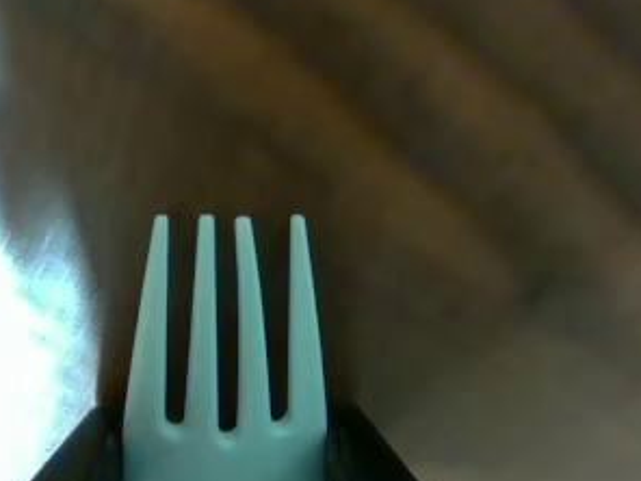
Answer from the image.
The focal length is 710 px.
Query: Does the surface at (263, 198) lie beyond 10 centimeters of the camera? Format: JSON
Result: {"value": false}
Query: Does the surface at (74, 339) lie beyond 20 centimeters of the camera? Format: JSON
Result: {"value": false}
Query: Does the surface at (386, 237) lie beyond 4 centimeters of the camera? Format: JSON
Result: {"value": true}
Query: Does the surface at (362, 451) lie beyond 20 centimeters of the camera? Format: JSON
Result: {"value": false}
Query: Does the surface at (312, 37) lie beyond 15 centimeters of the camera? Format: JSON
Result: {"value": false}
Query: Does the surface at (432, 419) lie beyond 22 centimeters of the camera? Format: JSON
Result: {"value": false}
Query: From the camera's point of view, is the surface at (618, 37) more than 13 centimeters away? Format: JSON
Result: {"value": false}
